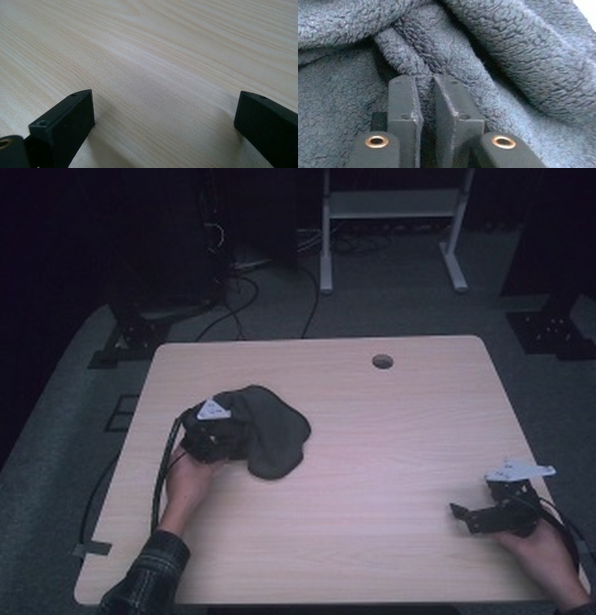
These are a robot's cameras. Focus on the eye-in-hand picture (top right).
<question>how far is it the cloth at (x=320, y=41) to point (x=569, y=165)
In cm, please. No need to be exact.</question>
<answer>10cm</answer>
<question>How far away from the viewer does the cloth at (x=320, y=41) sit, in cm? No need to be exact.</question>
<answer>10cm</answer>
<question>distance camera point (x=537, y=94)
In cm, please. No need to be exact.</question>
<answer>11cm</answer>
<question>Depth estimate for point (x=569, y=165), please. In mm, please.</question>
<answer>107mm</answer>
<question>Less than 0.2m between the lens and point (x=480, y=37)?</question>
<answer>yes</answer>
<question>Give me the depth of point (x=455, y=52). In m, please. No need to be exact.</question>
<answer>0.10m</answer>
